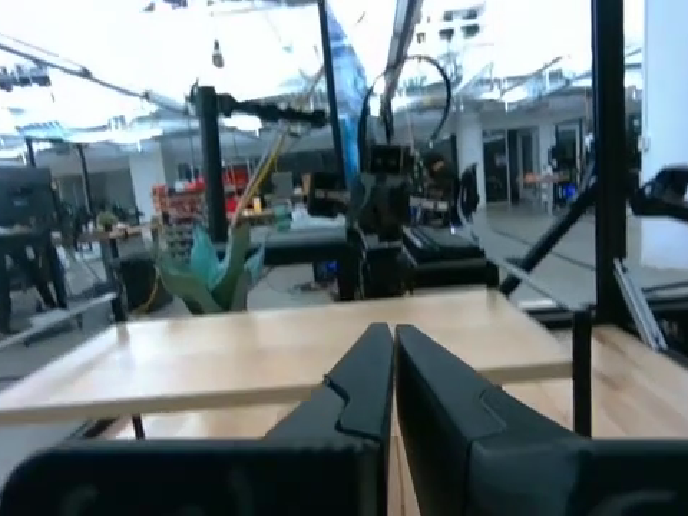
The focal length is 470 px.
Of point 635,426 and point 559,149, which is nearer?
point 635,426

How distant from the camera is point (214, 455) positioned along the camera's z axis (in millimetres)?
35

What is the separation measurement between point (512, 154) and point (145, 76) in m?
3.059

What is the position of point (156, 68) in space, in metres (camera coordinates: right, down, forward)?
(-1.517, -1.541, 3.777)

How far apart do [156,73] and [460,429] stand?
4.315 meters

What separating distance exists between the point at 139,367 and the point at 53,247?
395.9cm

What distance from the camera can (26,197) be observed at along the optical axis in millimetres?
3789

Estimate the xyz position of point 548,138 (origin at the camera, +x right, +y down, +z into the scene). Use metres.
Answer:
(1.649, -0.966, 3.721)

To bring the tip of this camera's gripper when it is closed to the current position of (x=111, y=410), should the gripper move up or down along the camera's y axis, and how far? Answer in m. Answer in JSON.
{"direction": "down", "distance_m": 0.095}

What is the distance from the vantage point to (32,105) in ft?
12.563

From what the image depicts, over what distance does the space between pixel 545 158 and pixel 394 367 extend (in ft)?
13.465

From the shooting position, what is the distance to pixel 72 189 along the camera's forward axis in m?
3.945

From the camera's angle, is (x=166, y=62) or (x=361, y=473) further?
(x=166, y=62)

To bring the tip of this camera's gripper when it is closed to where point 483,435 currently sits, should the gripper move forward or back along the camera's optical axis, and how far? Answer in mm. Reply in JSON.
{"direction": "back", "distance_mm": 51}

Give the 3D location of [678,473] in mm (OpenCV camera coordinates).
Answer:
(26, 17, 35)

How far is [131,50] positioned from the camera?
3.734 m

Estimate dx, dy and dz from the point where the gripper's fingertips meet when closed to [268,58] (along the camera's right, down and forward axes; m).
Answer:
(-0.619, -1.637, 3.655)

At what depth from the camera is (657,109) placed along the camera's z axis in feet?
9.581

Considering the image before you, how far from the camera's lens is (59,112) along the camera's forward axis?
3.856m

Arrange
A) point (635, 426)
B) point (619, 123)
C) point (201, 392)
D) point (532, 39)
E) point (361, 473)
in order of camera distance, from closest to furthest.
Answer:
point (361, 473) < point (201, 392) < point (635, 426) < point (619, 123) < point (532, 39)

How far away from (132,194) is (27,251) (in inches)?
35.89

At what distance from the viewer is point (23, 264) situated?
3.666 meters

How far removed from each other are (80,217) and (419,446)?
451.3 cm

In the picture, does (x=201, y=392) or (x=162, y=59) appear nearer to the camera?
(x=201, y=392)

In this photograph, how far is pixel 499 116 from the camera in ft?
12.128

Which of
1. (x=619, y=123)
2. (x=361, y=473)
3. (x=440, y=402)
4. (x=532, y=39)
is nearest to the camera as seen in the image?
(x=361, y=473)

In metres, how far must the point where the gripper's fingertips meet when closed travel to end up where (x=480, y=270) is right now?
0.668
